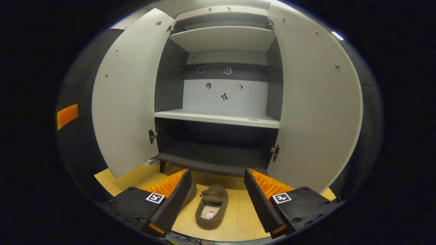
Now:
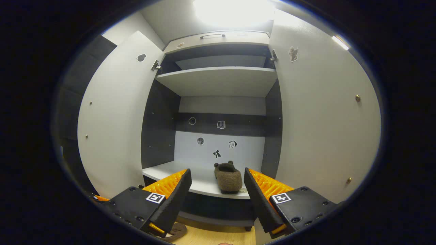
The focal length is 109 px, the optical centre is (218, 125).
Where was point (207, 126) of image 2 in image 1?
[215, 73]
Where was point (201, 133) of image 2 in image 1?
[209, 79]
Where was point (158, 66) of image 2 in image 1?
[172, 28]
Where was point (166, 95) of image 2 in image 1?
[176, 51]
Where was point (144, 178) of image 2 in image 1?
[155, 122]
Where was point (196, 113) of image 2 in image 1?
[203, 64]
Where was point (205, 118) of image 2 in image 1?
[213, 67]
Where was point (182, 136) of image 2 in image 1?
[190, 84]
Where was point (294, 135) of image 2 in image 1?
[289, 63]
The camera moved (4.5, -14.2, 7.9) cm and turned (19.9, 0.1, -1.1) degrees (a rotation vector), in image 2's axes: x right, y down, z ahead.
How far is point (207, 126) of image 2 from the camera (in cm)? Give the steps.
Same point in image 1: (215, 73)
Lens distortion: too large to triangulate
Depth by eye ≈ 61.7 cm
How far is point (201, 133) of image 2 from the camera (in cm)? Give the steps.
Same point in image 1: (209, 79)
Lens distortion: too large to triangulate
Depth by eye ≈ 61.7 cm
